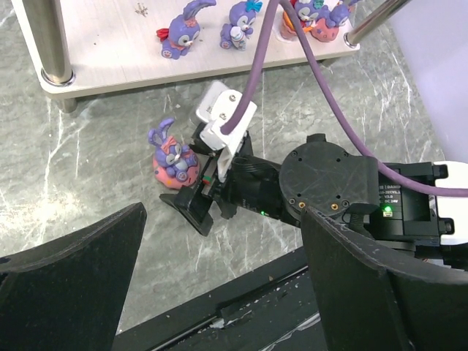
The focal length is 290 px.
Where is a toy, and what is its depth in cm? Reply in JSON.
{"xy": [176, 164], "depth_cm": 35.8}
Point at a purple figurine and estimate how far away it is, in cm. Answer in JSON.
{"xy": [178, 38], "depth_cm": 31.3}
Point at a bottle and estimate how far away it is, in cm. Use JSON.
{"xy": [238, 36], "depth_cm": 35.7}
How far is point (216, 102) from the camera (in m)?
0.226
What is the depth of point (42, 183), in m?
0.322
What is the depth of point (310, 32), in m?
0.463
